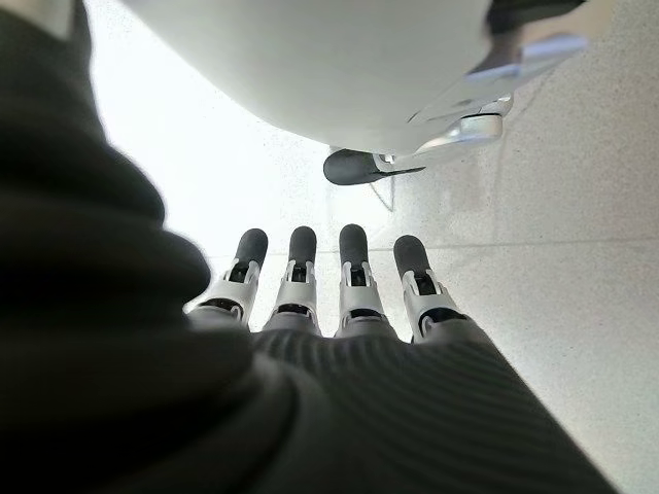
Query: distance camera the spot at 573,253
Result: Roughly 54.5 centimeters.
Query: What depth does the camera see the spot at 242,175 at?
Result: Its depth is about 61.0 centimeters.
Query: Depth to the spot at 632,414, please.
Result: Looks like 56.1 centimeters.
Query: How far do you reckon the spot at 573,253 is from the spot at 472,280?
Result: I'd say 15.9 centimeters.
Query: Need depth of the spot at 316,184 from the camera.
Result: About 59.2 centimeters from the camera.
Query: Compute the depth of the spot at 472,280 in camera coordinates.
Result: Roughly 57.2 centimeters.
